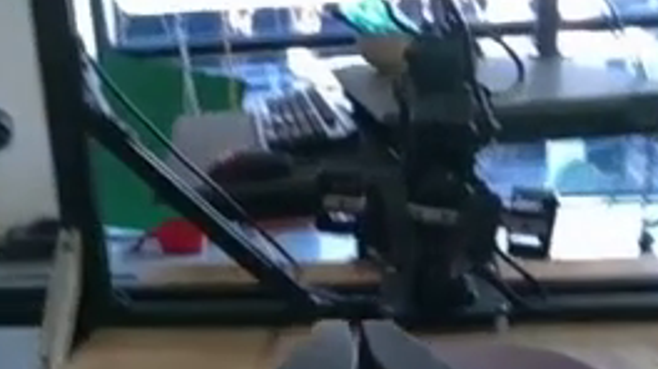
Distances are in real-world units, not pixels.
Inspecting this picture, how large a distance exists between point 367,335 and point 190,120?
1.33 m

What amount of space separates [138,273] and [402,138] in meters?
0.40

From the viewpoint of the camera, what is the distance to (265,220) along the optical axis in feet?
3.34

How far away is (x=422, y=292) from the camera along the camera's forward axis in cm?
77.4

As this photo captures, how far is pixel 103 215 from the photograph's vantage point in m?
0.79

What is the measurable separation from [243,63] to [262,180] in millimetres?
2268

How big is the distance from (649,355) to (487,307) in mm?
146

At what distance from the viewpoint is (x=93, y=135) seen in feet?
2.46

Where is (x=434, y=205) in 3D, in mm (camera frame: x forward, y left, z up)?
(616, -79, -16)

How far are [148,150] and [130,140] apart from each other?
0.123ft

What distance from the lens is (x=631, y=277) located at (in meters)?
0.83

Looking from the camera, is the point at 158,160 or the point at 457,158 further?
the point at 158,160

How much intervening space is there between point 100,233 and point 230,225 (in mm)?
127

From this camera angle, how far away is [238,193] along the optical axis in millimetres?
1026

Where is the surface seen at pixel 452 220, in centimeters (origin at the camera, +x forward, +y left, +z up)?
(60.9, -9.1, -2.7)

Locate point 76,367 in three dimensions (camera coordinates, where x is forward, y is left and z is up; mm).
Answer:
(727, 234, -169)

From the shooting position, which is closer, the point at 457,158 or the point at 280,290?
the point at 457,158

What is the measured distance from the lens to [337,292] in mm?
814

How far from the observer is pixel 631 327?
2.476 ft

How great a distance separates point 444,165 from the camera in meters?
0.62
